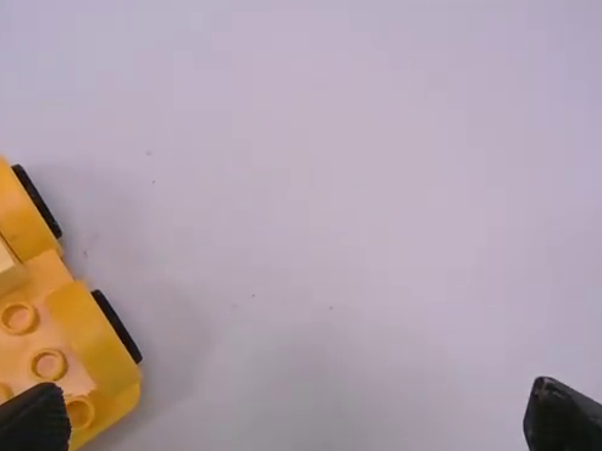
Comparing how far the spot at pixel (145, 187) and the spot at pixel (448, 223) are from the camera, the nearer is the spot at pixel (145, 187).
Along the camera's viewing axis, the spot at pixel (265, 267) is 181 mm out.
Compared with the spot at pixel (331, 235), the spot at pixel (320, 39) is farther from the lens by 32 mm.
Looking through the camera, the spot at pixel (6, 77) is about 176 mm away.
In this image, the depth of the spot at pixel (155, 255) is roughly 171 mm.
